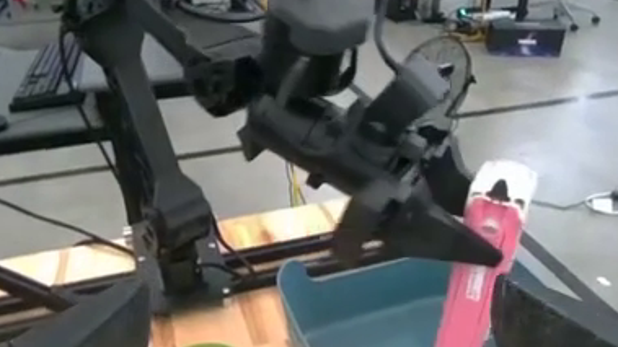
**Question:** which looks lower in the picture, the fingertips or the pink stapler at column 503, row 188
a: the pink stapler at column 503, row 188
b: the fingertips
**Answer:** b: the fingertips

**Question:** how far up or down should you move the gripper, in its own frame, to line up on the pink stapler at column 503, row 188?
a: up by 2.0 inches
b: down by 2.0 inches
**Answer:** b: down by 2.0 inches

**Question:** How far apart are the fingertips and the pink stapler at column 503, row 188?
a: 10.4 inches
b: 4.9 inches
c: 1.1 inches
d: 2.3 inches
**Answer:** a: 10.4 inches

